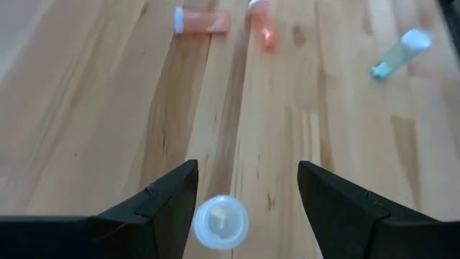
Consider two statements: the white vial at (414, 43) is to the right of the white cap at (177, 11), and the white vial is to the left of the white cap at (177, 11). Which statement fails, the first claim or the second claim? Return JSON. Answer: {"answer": "the second claim"}
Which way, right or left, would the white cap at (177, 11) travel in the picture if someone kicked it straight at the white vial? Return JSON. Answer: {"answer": "right"}
